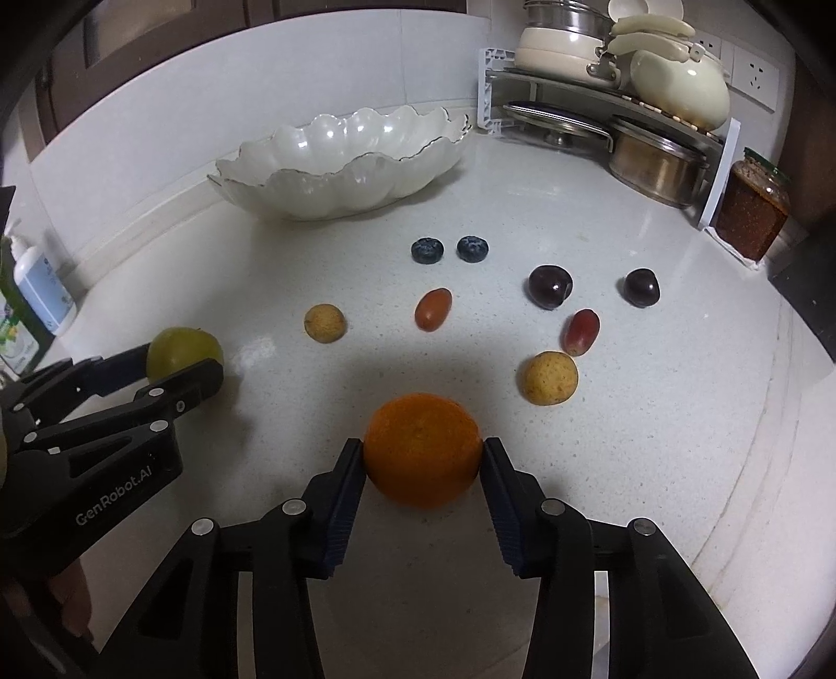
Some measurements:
Q: Scanning the photo from the right edge inward, does the green fruit at (175, 350) show up later than the small tan fruit at (323, 319)?
[A] yes
[B] no
A: [A]
Q: Counting pixel columns from the left edge, does the green fruit at (175, 350) sit in a higher-numbered column than the small tan fruit at (323, 319)?
[A] yes
[B] no
A: [B]
Q: A caption banner slides in from one edge of the photo. From which edge, top or bottom, must it come to cover the small tan fruit at (323, 319) before the orange at (422, 446)?
[A] top
[B] bottom
A: [A]
